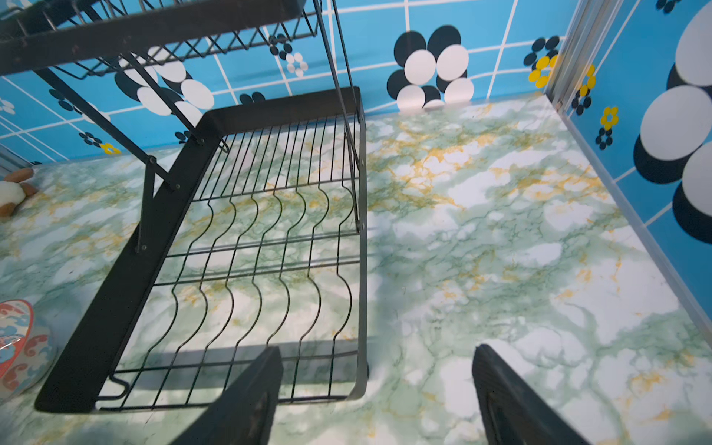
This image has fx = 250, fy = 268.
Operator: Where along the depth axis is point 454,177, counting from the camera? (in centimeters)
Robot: Roughly 35.8 cm from the viewpoint.
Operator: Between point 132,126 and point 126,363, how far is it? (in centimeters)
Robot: Somewhere around 46.9 cm.
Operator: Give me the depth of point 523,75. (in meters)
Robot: Close to 0.445 m.
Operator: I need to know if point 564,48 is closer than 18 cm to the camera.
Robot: nope
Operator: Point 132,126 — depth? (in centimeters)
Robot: It's 52.4 cm away.
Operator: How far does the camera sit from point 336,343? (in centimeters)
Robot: Its depth is about 26.4 cm.
